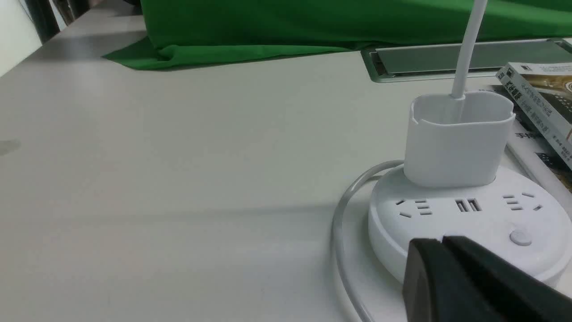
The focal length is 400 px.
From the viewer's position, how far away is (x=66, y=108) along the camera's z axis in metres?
0.528

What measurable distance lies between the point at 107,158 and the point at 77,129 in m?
0.088

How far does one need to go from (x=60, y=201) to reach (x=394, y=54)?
0.465 metres

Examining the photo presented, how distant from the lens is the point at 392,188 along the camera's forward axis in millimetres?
308

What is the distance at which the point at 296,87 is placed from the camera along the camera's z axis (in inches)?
21.05

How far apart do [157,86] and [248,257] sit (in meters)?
0.350

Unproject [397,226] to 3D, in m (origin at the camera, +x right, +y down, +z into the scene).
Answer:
(0.075, 0.042, 0.279)

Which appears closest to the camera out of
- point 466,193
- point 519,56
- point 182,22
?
point 466,193

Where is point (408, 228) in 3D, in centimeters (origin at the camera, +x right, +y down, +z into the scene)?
(8.2, 4.2, 27.5)

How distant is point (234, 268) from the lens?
29.6cm

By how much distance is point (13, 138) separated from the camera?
47.4 cm

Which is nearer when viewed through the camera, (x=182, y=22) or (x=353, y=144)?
(x=353, y=144)

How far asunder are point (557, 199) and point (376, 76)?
11.12 inches

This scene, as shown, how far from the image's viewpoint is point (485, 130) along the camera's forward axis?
0.275m

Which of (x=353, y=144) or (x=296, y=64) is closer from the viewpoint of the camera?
(x=353, y=144)

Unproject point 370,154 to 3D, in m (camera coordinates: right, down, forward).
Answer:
(0.082, -0.012, 0.400)

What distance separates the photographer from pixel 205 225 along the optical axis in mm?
335

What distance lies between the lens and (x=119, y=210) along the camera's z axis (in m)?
0.358

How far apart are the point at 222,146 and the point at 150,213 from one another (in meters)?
0.113

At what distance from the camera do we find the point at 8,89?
59.3cm

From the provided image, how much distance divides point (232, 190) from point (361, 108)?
19.5cm

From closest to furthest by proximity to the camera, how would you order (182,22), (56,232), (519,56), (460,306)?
(460,306)
(56,232)
(519,56)
(182,22)

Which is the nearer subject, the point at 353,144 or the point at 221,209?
the point at 221,209
